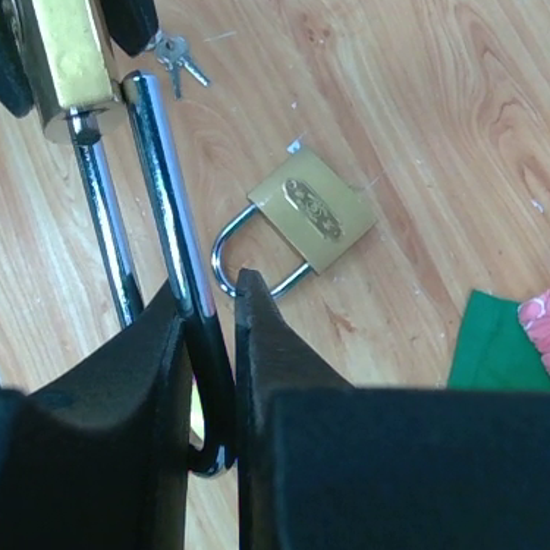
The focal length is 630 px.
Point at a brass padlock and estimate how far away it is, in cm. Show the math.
Pixel: (317, 211)
Edges: (248, 195), (318, 272)
Size in pixels = sqrt((318 - 248)**2 + (272 - 195)**2) = 104 px
True size ~ 6.3 cm
Distance = focal length * true size / size in pixels = 630 * 6.3 / 104 = 38.2 cm
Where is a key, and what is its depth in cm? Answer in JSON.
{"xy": [170, 49], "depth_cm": 42.8}
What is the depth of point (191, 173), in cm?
40.8
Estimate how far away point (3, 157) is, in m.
0.410
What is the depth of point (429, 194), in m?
0.405
